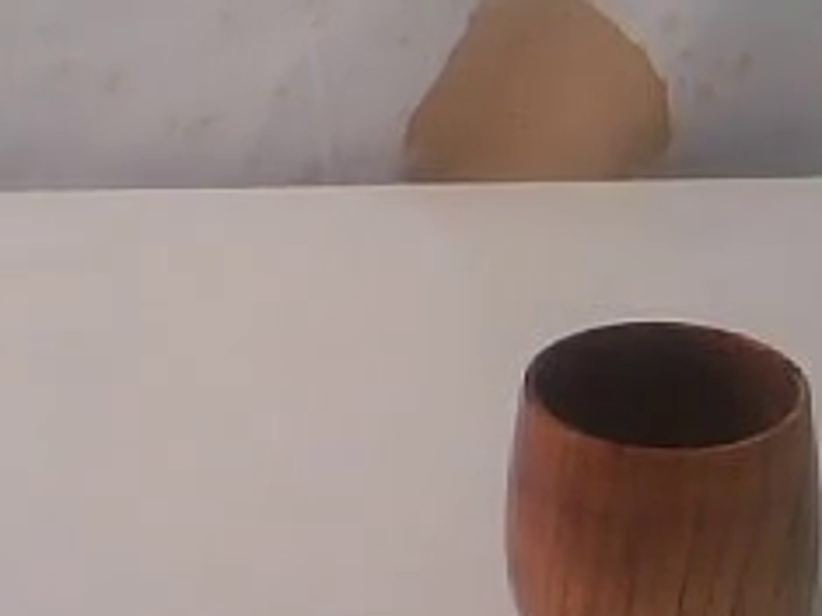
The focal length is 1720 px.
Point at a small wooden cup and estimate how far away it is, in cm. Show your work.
Position in the image: (666, 456)
Opposite edges: (508, 516), (820, 516)
Size in pixels = 820 − 508 = 312 px
Real size ≈ 7.0 cm
Distance from the camera = focal length × real size / size in pixels = 1720 × 7.0 / 312 = 38.6 cm
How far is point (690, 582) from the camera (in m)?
0.385
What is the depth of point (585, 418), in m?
0.429
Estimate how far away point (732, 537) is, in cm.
38.1
